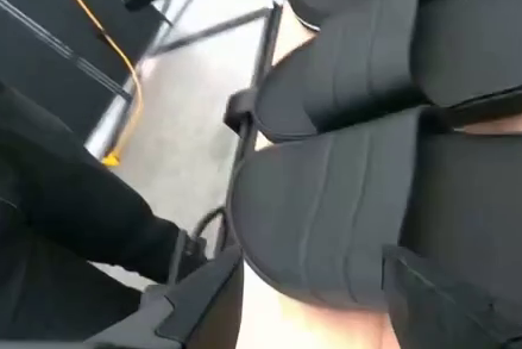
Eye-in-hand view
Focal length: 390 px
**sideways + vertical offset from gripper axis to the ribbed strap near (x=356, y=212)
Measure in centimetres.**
3.2cm to the right and 2.4cm down

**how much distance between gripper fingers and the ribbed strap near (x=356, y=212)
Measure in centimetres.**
approx. 10.0cm

